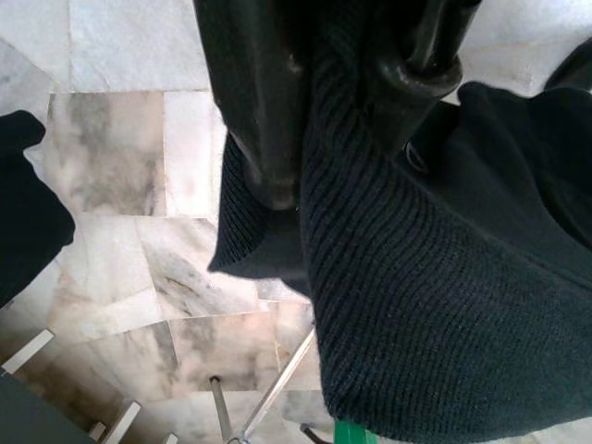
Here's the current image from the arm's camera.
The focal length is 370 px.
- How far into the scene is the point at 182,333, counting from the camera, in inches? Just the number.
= 43.0
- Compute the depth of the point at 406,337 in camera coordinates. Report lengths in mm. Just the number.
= 69
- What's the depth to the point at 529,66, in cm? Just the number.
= 63.0
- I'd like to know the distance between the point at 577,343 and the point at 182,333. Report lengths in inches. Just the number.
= 44.0
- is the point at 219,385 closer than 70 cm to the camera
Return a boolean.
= False
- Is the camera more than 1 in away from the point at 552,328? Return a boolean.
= True
